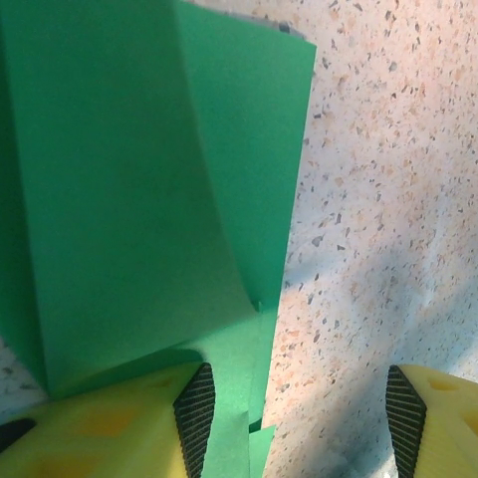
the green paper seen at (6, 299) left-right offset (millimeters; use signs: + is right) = -46
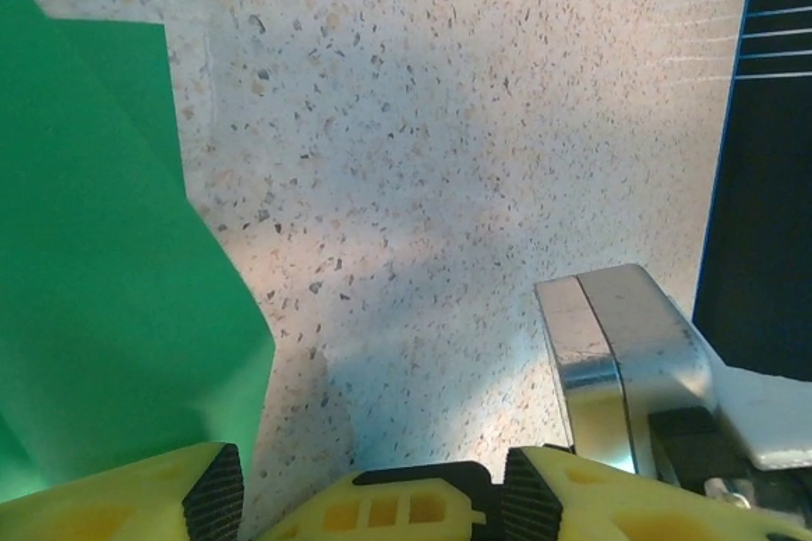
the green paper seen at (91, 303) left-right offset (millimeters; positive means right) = -47
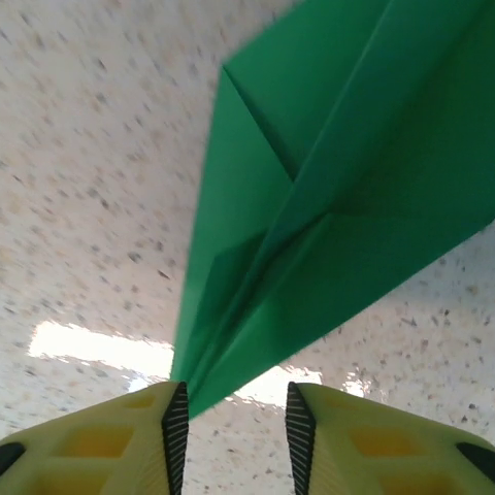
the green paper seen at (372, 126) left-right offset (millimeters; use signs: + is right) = +43
